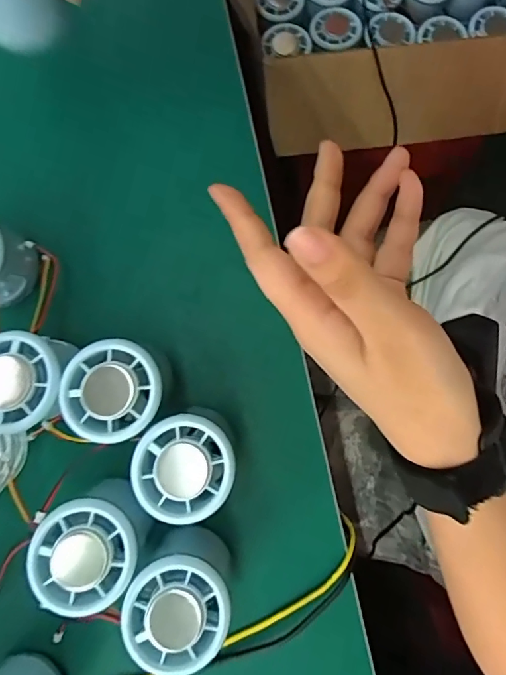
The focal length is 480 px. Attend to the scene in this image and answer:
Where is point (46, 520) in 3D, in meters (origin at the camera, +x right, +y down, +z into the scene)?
(-0.111, 0.095, 0.289)

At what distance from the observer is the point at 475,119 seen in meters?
0.489

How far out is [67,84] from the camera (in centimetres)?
38.6

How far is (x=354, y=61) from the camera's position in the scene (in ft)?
1.392

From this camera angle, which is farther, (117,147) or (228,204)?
(117,147)

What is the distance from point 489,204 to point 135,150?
15.14 inches

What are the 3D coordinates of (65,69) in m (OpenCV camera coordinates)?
(-0.158, -0.227, 0.380)

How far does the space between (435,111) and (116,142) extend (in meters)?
0.341

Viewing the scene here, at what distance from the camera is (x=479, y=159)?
490 mm

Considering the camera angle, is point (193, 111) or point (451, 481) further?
point (193, 111)

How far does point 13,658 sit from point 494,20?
0.687 m

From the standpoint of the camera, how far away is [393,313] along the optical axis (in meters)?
0.178

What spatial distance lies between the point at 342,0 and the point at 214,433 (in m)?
0.485

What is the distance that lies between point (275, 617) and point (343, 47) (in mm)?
515

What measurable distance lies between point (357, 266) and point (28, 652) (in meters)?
0.321

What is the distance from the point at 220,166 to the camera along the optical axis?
0.429 m

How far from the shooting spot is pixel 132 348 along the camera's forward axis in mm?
291

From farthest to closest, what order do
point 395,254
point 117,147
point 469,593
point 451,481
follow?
point 117,147, point 469,593, point 395,254, point 451,481

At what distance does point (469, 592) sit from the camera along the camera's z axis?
281 mm

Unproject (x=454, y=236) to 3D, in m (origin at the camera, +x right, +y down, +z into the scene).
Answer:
(0.210, -0.107, 0.471)

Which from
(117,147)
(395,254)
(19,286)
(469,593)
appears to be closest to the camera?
(395,254)

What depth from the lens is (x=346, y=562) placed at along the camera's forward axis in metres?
0.341

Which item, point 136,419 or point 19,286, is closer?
point 136,419
